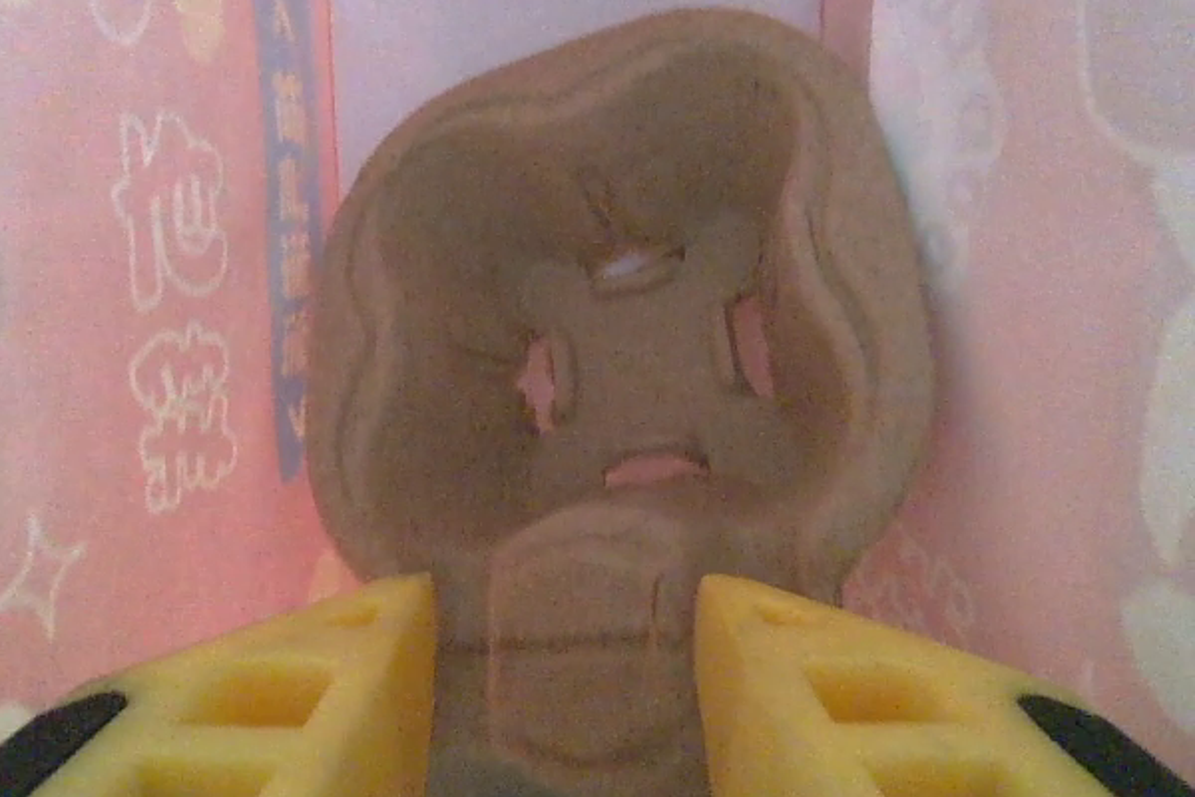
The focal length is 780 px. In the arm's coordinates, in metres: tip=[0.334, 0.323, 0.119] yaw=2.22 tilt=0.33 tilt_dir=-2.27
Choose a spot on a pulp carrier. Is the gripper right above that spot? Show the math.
Pulp carrier: pixel (598, 367)
Spot straight below the gripper: (568, 613)
Gap right in the image ≈ 0.000 m
Gap up in the image ≈ 0.017 m
Image right, in the arm's axes = (cos(yaw), sin(yaw)) = (cos(2.22), sin(2.22)) = (-0.605, 0.797)
Image up, in the arm's axes = (-sin(yaw), cos(yaw)) = (-0.797, -0.605)
Move = gap right × image right + gap up × image up = 0.000 × (-0.605, 0.797) + 0.017 × (-0.797, -0.605) = (-0.014, -0.010) m
Goal = tip + move = (0.334, 0.323) + (-0.014, -0.010) = (0.320, 0.313) m
Distance to move = √((-0.014)² + (-0.010)²) = 0.017 m
Lined up (within 0.02 m)? 0.017 < 0.02, so yes
